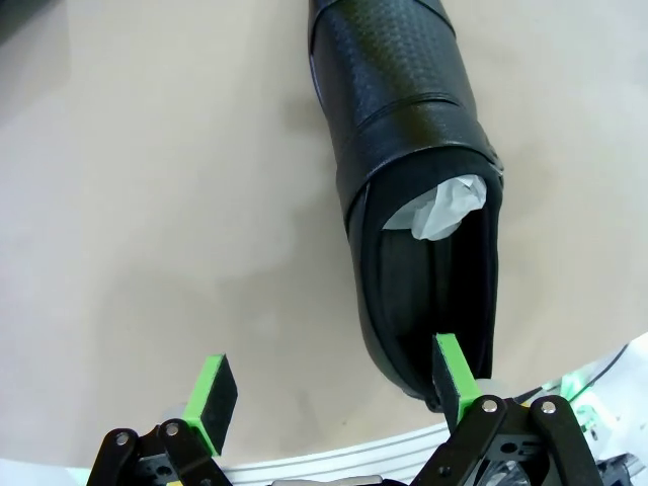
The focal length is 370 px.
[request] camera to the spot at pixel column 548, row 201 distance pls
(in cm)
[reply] roughly 23.2 centimetres
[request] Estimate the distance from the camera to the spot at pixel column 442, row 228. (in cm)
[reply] roughly 15.0 centimetres
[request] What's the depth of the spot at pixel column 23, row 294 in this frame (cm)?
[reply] roughly 23.1 centimetres
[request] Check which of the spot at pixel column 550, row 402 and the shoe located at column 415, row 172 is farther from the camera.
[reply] the shoe located at column 415, row 172
